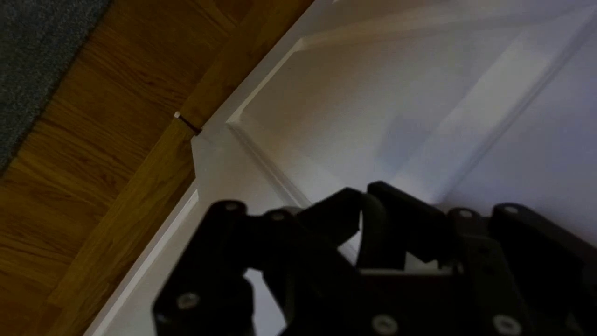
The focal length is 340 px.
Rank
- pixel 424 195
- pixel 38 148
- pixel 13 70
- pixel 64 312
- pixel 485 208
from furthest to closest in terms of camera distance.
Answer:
pixel 64 312, pixel 38 148, pixel 13 70, pixel 424 195, pixel 485 208

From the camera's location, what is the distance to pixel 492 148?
0.582 ft

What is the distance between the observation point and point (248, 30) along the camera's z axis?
948mm

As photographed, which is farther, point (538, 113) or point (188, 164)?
point (188, 164)

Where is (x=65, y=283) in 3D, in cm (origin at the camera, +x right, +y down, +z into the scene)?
(-66.0, 32.1, 96.4)

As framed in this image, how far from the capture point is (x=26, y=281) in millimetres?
927

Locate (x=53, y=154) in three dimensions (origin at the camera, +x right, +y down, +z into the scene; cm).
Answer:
(-62.5, -3.6, 86.6)

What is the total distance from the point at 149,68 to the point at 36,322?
78.0 centimetres

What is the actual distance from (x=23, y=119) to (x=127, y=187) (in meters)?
0.283

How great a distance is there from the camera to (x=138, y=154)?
0.937 meters

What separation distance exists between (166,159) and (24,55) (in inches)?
15.33

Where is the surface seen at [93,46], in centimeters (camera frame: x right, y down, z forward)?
(-50.3, -29.8, 83.3)

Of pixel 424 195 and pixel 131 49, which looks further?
pixel 131 49

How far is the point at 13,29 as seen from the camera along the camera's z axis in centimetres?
76.8

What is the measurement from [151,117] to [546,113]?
926 mm

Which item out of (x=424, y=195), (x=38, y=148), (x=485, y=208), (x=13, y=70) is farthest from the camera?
(x=38, y=148)

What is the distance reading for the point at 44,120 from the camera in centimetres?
83.8

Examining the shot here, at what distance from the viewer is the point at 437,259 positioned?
0.106 meters

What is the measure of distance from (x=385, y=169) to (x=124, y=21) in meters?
0.861

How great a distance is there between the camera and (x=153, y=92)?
908 mm

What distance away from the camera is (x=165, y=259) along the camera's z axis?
0.809 metres

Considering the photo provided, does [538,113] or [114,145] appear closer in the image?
[538,113]

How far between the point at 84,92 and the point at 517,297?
3.271 feet
